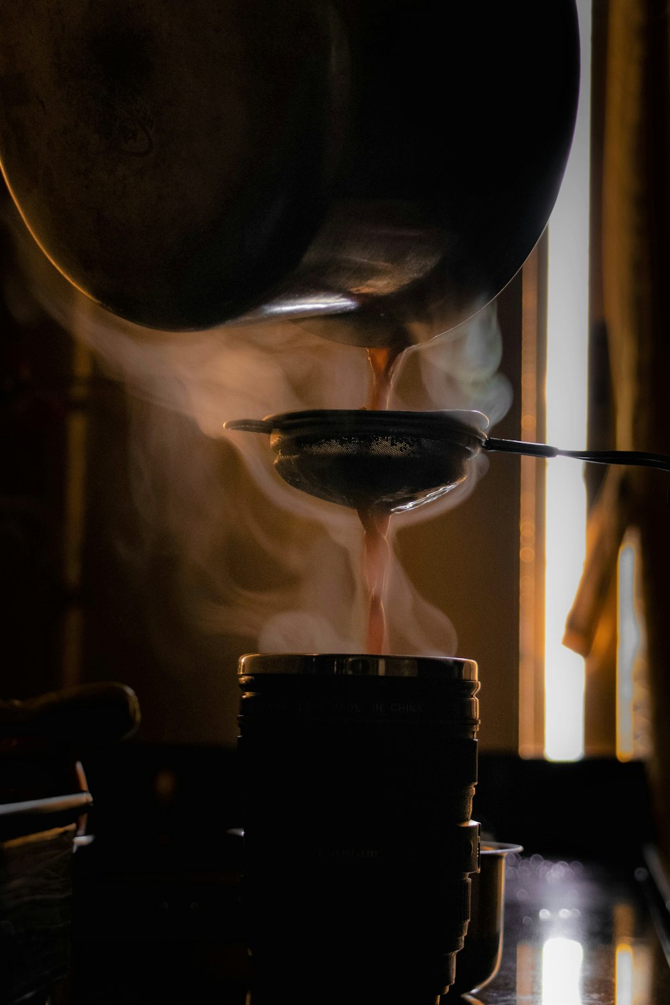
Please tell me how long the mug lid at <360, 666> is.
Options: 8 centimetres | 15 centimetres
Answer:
8 centimetres
